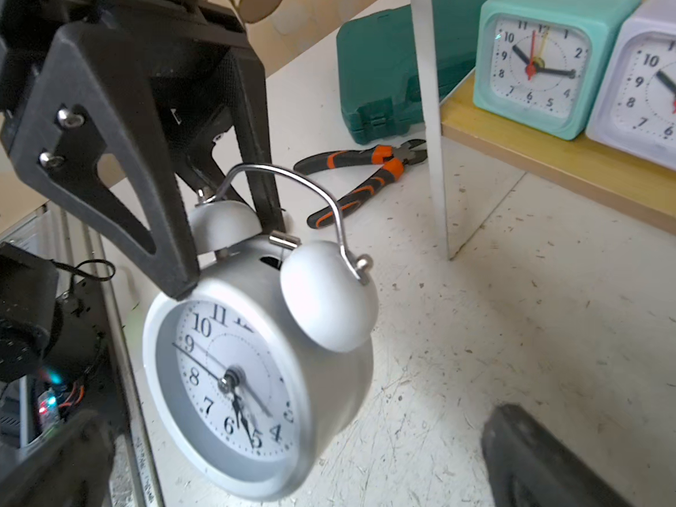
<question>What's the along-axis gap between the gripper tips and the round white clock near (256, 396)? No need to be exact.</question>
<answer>Roughly 1 in.</answer>
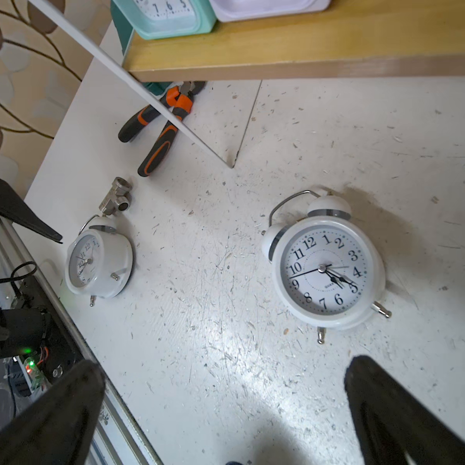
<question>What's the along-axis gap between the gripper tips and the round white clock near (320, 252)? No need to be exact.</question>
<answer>Roughly 5 in.</answer>
